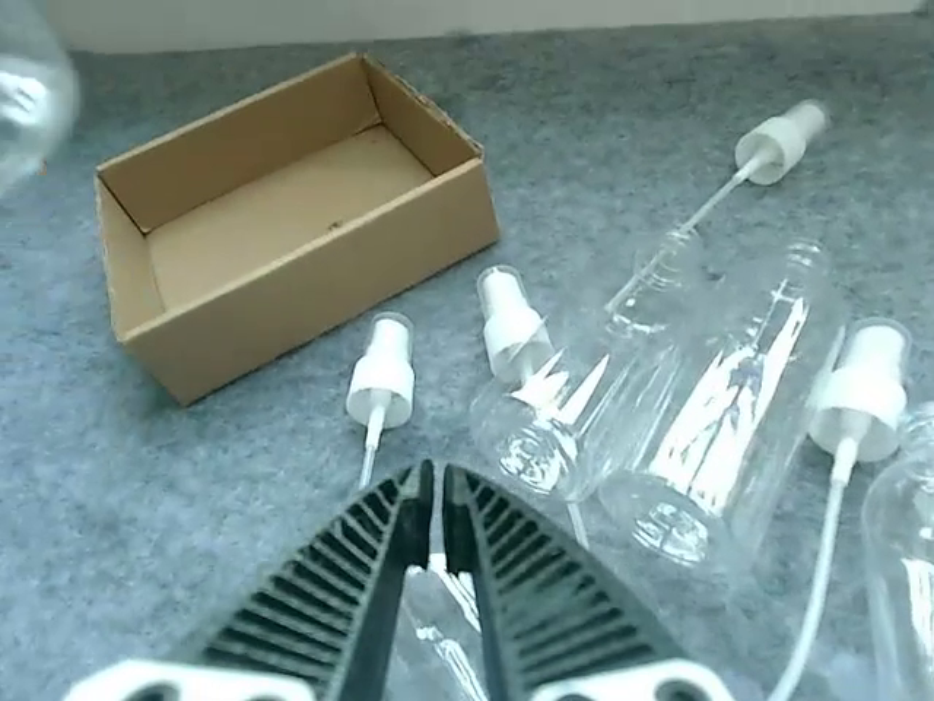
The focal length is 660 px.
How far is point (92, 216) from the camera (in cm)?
38.9
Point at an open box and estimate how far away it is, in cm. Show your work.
Pixel: (308, 292)
Opposite edges: (109, 303), (454, 121)
Size in pixels = sqrt((454 - 109)^2 + (303 - 121)^2) = 390 px
True size: about 15.7 cm
Distance from the camera = focal length * true size / size in pixels = 660 * 15.7 / 390 = 26.6 cm
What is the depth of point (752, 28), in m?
0.36
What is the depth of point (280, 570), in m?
0.10
